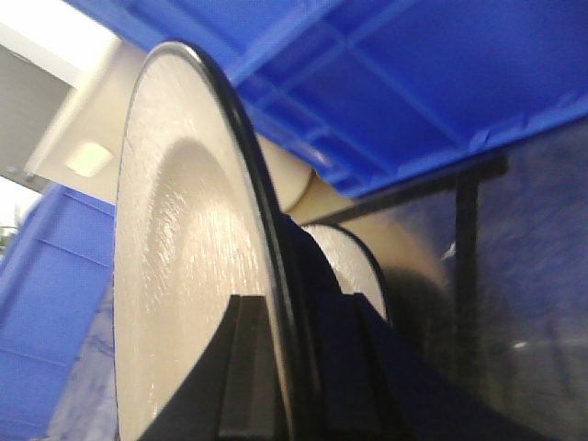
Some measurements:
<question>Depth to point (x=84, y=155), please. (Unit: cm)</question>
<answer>45.1 centimetres.</answer>
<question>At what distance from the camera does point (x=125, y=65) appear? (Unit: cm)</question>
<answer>36.2 centimetres.</answer>
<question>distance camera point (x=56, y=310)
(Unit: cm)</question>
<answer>77.1 centimetres.</answer>
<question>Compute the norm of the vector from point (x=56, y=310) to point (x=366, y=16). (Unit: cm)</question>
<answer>73.3 centimetres.</answer>
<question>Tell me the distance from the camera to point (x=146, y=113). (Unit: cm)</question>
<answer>19.9 centimetres.</answer>
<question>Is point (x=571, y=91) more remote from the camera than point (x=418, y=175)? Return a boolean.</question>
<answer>False</answer>
